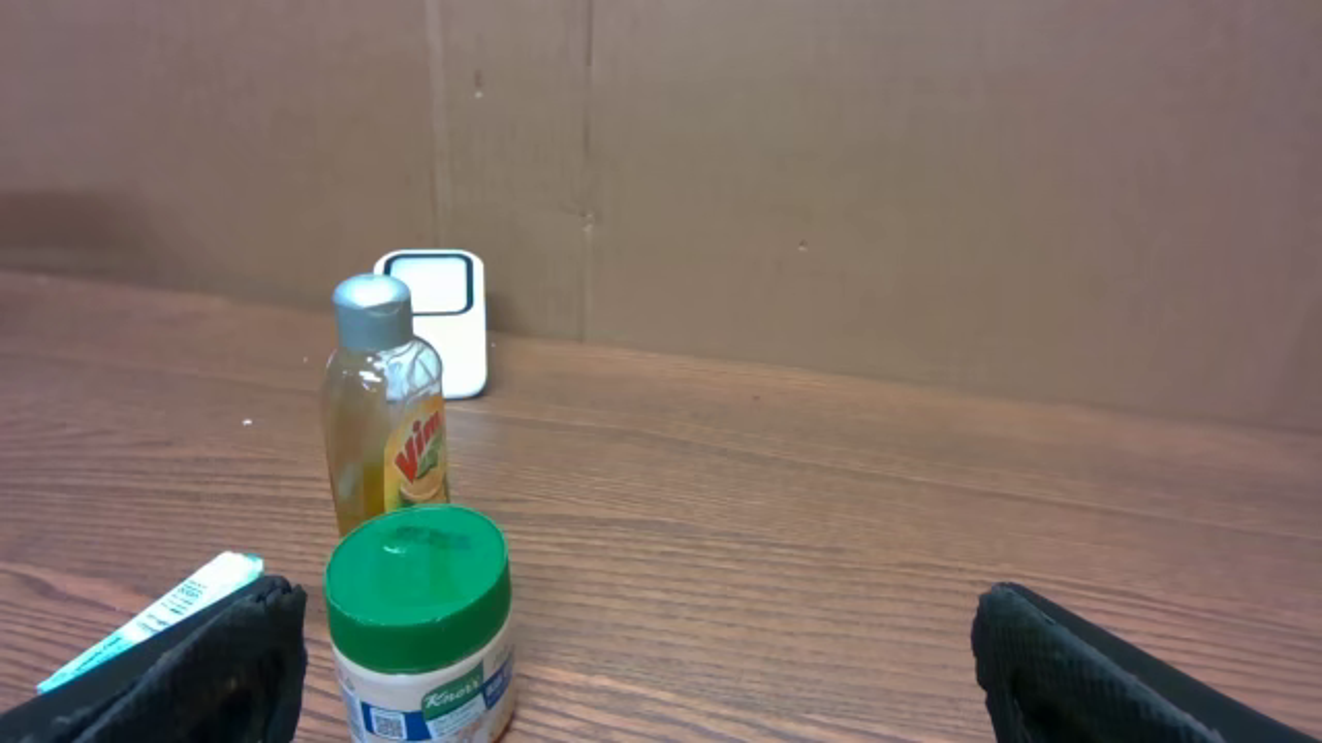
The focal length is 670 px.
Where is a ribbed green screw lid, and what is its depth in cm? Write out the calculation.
Position in the image: (420, 564)
Endpoints: (326, 598), (509, 580)
Size in pixels = sqrt((509 - 326)**2 + (598 - 580)**2) = 184 px
Physical size ~ 6.2 cm
Distance = focal length * physical size / size in pixels = 670 * 6.2 / 184 = 22.6 cm
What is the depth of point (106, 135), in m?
0.671
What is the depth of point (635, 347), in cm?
64.7
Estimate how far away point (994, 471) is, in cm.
48.2
